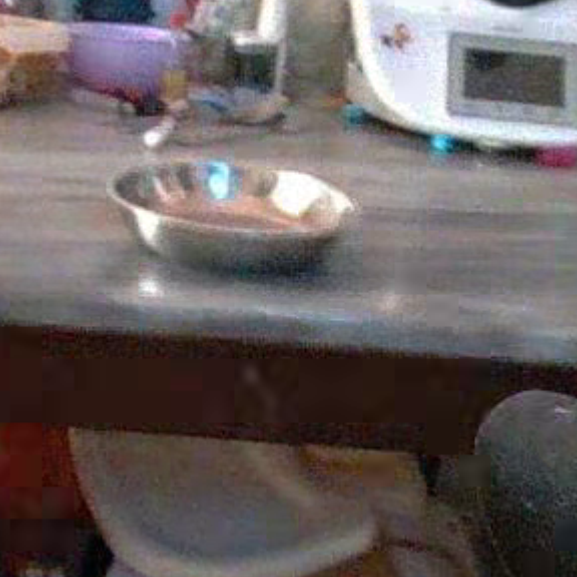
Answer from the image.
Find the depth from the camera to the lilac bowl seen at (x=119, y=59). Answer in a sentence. The z-distance from the camera to the lilac bowl seen at (x=119, y=59) is 0.770m.
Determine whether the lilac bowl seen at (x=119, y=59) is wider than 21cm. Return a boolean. False
